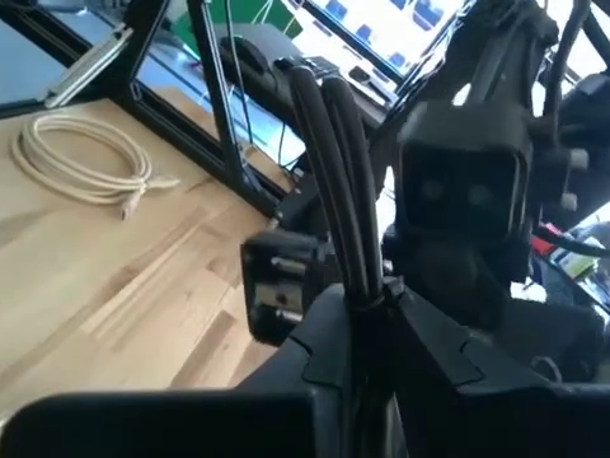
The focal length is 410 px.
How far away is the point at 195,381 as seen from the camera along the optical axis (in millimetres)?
377

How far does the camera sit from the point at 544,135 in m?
0.174

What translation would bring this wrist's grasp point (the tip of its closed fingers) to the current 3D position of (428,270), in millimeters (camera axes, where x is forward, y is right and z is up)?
(55, 32, 2)

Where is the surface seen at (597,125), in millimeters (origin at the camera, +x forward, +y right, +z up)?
(179, 134, 48)

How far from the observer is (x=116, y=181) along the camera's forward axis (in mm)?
478

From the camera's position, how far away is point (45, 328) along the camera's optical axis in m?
0.337

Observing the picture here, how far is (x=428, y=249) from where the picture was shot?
16.4 centimetres

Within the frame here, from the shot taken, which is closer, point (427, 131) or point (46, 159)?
point (427, 131)

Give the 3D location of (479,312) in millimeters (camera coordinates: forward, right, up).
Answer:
(154, 67, -32)

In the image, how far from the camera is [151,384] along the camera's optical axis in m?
0.353

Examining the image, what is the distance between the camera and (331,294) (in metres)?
0.097

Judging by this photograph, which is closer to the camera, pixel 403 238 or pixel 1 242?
pixel 403 238

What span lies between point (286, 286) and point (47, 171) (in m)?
0.384

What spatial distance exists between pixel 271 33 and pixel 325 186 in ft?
4.370

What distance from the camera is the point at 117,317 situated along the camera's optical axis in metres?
0.379

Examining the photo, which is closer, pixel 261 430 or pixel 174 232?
pixel 261 430

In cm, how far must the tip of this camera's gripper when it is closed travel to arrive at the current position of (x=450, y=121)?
8.2

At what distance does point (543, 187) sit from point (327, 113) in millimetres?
144

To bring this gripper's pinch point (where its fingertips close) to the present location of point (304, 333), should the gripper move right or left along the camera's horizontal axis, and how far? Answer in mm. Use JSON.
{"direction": "left", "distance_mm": 18}

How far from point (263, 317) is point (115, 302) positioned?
24.6 centimetres

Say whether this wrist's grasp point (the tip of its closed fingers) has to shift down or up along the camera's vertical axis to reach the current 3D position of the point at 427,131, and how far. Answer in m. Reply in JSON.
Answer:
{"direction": "up", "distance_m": 0.055}

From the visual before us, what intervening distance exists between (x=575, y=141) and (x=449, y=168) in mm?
83

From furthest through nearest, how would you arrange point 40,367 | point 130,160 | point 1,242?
1. point 130,160
2. point 1,242
3. point 40,367

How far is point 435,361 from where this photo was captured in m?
0.064

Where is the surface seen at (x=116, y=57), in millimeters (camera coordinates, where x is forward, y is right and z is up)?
(596, -265, 241)

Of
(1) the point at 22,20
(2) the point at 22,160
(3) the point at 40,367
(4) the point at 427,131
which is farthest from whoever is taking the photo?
(1) the point at 22,20
